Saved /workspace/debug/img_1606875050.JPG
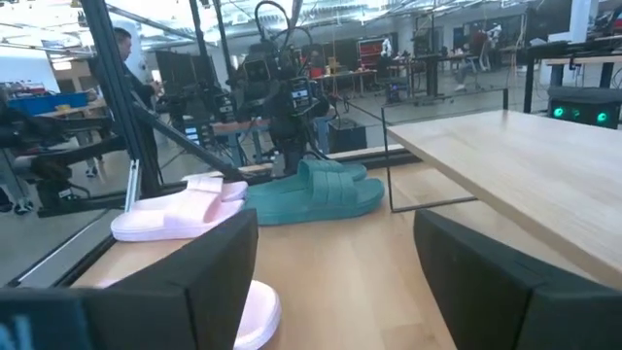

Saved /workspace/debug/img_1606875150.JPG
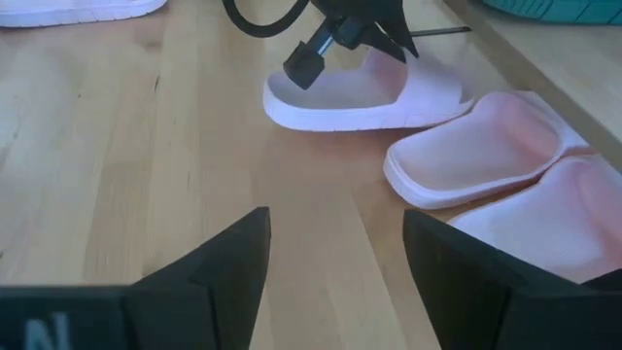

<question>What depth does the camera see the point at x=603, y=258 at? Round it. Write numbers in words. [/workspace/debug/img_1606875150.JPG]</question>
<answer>twenty-five centimetres</answer>
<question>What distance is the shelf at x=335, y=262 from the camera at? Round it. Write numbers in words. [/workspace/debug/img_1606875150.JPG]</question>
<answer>twenty-seven centimetres</answer>
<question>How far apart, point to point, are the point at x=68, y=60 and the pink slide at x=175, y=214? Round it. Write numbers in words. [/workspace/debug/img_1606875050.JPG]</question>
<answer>four hundred thirty-three centimetres</answer>
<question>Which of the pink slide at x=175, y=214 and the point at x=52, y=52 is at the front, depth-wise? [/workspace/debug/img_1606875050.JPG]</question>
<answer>the pink slide at x=175, y=214</answer>
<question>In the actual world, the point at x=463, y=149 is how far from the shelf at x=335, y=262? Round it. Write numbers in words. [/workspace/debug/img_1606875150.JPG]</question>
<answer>seventeen centimetres</answer>
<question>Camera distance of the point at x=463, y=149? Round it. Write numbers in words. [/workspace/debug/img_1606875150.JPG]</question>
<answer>thirty-two centimetres</answer>
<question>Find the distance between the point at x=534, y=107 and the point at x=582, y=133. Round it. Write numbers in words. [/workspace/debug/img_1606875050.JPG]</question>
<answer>four hundred eleven centimetres</answer>
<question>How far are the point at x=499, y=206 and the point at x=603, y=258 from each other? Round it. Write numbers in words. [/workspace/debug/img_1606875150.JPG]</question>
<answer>eight centimetres</answer>
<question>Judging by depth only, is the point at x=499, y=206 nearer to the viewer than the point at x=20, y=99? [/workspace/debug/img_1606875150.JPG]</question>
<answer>yes</answer>
